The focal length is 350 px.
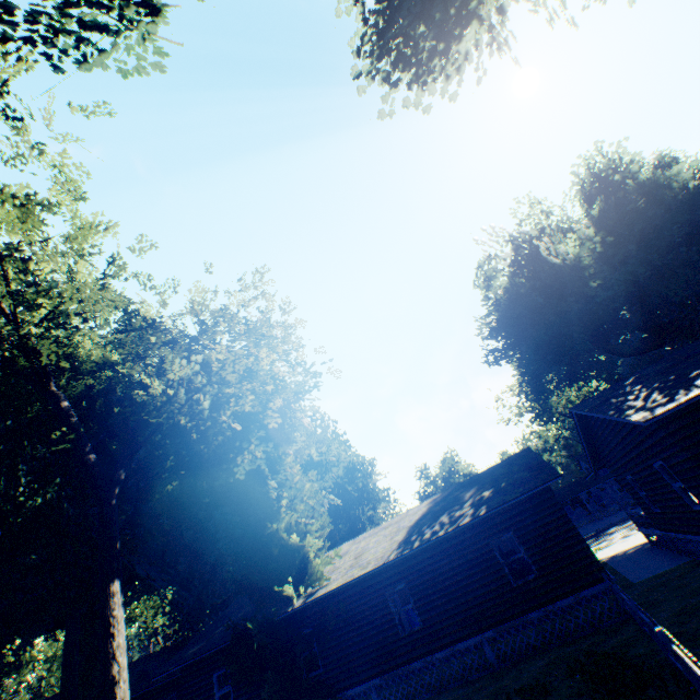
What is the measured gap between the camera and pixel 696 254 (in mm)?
20156

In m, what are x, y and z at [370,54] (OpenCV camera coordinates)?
(0.76, -11.08, 13.11)

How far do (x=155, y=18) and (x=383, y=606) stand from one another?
21888 mm

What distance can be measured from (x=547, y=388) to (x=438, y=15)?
38519 mm

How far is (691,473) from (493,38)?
13.9 metres

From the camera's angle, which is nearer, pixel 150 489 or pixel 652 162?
pixel 150 489

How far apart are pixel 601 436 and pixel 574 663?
910cm

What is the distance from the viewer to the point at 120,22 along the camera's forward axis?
9680 mm

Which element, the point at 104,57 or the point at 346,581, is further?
the point at 346,581

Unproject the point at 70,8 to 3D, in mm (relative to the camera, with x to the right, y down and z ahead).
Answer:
(-7061, -8636, 8844)

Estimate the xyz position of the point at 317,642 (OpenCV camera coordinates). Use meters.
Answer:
(-1.42, 12.86, 15.38)

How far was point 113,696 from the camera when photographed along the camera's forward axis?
8.39m

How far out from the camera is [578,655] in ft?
34.8

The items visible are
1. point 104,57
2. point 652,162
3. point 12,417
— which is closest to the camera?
point 104,57

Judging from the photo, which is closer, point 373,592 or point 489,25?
point 489,25

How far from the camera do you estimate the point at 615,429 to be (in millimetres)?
13516

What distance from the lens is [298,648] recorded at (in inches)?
565

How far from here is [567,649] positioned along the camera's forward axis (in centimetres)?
1148

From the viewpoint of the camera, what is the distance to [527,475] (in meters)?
14.7

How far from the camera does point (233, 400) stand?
50.8 ft

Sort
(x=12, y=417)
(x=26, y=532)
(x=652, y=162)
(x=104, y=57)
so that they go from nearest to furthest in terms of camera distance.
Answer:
(x=104, y=57), (x=26, y=532), (x=12, y=417), (x=652, y=162)

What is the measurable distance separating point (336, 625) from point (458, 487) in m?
8.86

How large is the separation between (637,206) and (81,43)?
28.1 metres
